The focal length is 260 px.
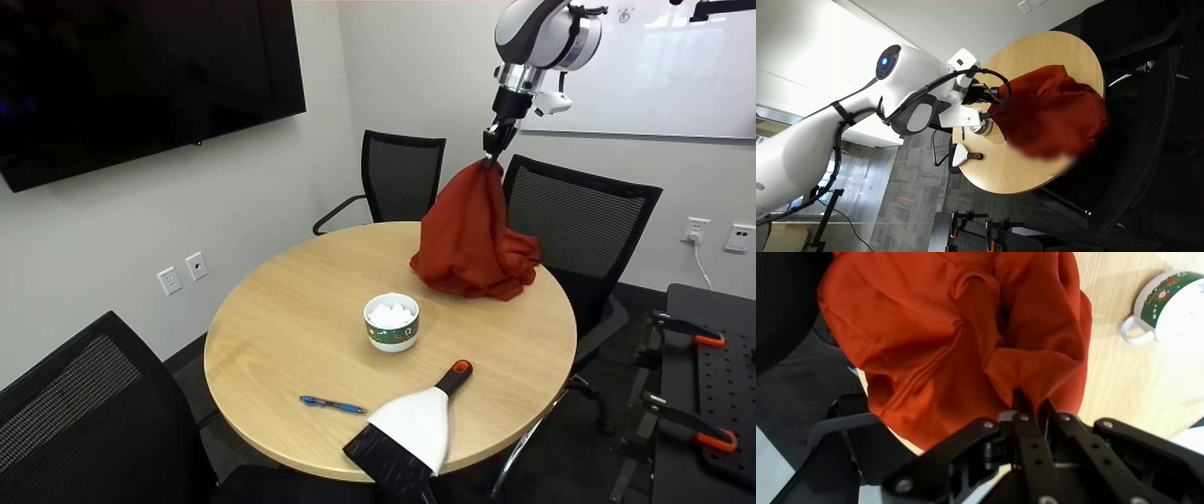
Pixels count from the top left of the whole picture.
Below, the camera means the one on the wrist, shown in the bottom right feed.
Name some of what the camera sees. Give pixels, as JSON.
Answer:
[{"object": "red cloth", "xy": [966, 342]}]

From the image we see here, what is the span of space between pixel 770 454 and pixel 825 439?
2.800 ft

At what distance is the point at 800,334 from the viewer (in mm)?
447

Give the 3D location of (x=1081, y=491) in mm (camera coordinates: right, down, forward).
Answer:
(33, 37, 84)

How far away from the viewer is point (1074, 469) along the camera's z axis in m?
0.094

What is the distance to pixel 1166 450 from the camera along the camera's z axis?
3.98 inches

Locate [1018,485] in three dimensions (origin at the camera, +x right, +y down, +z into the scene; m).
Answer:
(0.012, 0.035, 0.085)

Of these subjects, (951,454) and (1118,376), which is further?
(1118,376)

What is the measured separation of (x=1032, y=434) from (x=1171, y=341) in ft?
1.435

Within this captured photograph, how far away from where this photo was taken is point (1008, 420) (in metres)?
0.136

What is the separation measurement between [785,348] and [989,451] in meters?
0.442

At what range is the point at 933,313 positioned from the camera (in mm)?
265

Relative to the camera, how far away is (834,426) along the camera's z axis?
64.8 centimetres

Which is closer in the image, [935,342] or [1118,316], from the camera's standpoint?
[935,342]

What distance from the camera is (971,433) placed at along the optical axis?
0.113 meters

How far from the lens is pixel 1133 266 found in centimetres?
43.5

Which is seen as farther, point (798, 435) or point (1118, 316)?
point (798, 435)

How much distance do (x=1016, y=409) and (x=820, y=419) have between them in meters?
1.467
